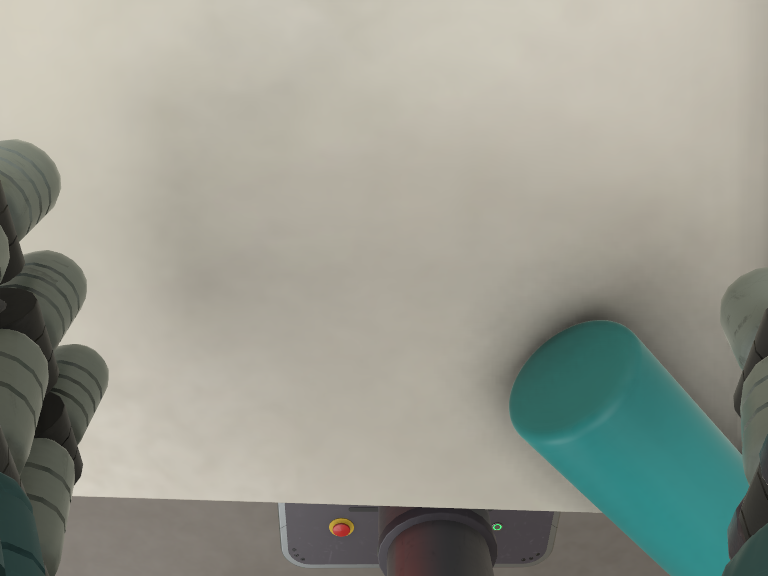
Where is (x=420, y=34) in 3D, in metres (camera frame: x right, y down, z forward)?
(0.014, -0.097, 0.236)

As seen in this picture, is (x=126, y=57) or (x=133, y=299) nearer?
(x=126, y=57)

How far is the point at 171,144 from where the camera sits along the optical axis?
0.845 feet

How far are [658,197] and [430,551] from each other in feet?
2.17

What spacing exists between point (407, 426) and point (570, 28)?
202mm

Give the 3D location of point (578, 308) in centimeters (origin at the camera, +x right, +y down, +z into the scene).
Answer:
(9.1, 1.0, 28.9)

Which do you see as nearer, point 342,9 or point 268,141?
point 342,9

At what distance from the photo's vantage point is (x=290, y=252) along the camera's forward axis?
0.916 feet

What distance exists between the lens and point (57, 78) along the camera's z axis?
0.25m

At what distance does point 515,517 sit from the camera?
3.827 feet

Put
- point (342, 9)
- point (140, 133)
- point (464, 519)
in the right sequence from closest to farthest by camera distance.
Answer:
point (342, 9)
point (140, 133)
point (464, 519)

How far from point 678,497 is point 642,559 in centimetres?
159.6

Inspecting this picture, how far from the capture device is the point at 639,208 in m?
0.27

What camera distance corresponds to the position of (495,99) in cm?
24.6

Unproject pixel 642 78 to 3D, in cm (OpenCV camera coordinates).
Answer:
(10.2, -8.2, 24.2)

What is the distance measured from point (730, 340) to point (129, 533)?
1.74 m

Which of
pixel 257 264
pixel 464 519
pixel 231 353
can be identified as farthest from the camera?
pixel 464 519

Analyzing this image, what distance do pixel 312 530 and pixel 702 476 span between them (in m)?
1.03

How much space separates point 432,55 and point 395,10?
0.02 meters

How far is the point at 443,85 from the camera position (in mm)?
244

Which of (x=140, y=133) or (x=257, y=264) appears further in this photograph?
(x=257, y=264)

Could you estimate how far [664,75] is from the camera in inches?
9.49

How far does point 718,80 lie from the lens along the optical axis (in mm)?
241
